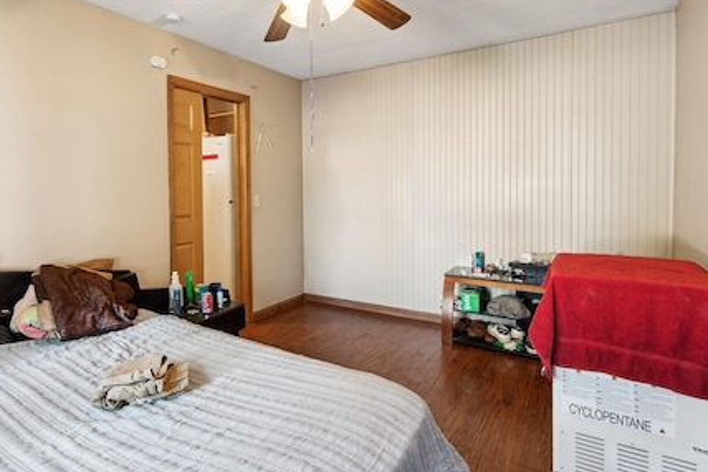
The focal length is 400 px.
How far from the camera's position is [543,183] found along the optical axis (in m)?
3.57

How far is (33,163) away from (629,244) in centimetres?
407

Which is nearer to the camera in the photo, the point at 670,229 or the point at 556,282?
the point at 556,282

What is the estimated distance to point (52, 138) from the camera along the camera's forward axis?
6.71 feet

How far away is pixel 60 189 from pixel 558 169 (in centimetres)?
365

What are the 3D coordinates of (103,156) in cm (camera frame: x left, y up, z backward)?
(166, 52, -235)

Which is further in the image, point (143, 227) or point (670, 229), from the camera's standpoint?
point (670, 229)

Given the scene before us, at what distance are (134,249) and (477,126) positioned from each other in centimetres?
303

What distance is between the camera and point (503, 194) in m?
3.70

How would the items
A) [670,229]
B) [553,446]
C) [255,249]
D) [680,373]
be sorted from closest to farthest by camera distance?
1. [680,373]
2. [553,446]
3. [670,229]
4. [255,249]

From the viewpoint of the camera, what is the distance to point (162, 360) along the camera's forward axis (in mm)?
1426

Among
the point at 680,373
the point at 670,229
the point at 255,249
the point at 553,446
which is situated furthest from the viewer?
the point at 255,249

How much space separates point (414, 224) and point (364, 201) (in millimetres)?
563

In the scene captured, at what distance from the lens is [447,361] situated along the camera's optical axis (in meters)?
3.26

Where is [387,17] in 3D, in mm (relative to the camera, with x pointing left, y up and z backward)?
(-156, 1126, -1999)

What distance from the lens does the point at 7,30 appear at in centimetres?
178

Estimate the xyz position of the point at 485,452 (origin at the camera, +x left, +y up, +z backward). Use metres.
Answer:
(-0.60, -1.04, -2.23)

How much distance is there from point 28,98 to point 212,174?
6.64 ft

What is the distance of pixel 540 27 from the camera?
318cm

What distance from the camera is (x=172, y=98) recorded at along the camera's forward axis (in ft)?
9.22

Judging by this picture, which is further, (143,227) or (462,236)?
(462,236)

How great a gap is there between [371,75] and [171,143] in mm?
2193

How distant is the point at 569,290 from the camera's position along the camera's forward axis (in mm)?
1961
